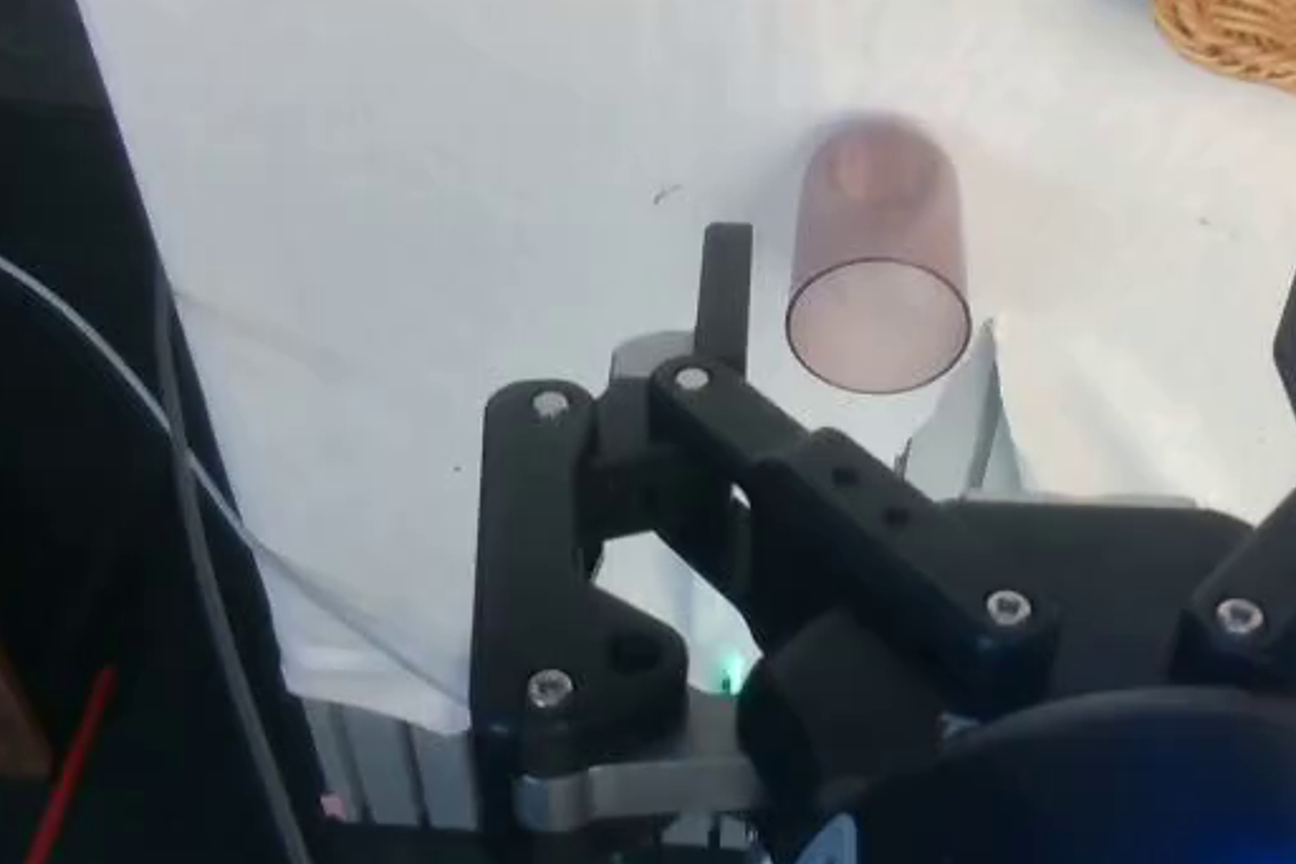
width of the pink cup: 6.3 centimeters.
